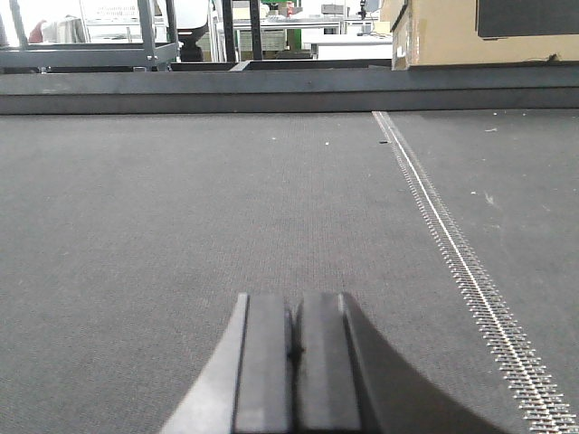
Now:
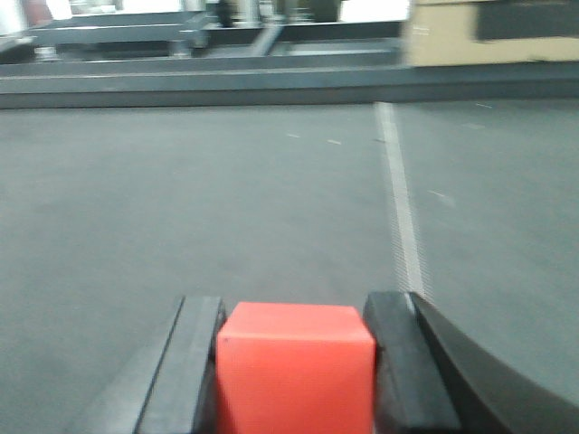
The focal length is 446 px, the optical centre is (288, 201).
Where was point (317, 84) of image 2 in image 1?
[300, 88]
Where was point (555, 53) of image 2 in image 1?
[573, 53]
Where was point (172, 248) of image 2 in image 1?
[101, 259]
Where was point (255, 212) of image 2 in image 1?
[228, 215]
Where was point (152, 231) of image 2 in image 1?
[75, 239]
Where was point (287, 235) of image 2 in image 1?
[275, 241]
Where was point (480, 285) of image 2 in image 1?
out of view
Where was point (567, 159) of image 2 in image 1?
out of view
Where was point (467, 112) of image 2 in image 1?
[478, 118]
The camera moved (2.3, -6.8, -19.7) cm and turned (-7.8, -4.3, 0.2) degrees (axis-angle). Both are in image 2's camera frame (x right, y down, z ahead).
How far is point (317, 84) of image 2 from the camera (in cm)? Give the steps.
In image 1: (300, 88)
Lens distortion: small
With the camera's turn undone = (300, 88) rotated by (7.8, 4.3, -0.2) degrees = (334, 20)
Disparity in y = 20 - 84 = -64 px
Pixels from centre = 20 - 201 = -181 px
Depth = (focal length * move down - pixels from centre * move ahead) / disparity = (446 * (-6.8) - (-181) * (-19.7)) / (-64) = (-3032.8 - 3565.7) / (-64) = -6598.5 / (-64) = 103.1 cm
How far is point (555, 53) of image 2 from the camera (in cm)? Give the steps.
In image 1: (573, 53)
Lens distortion: small
With the camera's turn undone = (573, 53) rotated by (7.8, 4.3, -0.2) degrees = (641, -30)
Disparity in x = 641 - 555 = 86 px
Pixels from centre = 641 - 288 = 353 px
Depth = (focal length * move right - pixels from centre * move ahead) / disparity = (446 * 2.3 - 353 * (-19.7)) / 86 = (1025.8 - (-6954.1)) / 86 = 7979.9 / 86 = 92.8 cm
